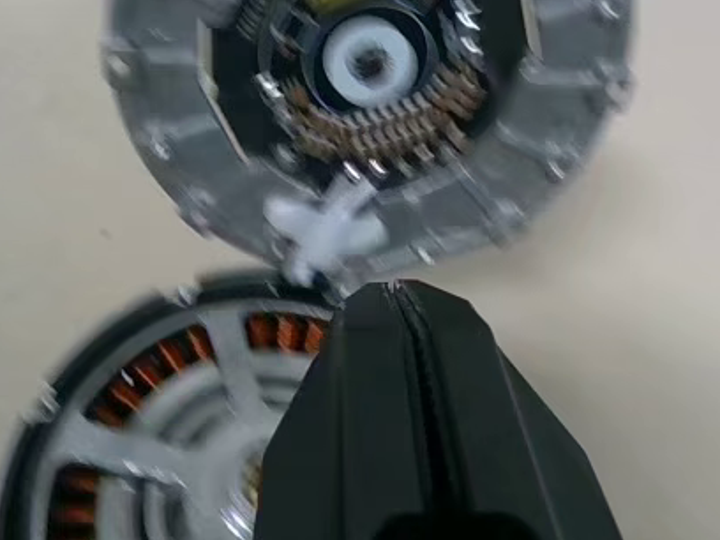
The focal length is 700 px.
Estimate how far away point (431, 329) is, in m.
0.077
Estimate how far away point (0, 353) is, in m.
0.163
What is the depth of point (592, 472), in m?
0.066
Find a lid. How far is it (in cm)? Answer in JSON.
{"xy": [373, 13], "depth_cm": 12.4}
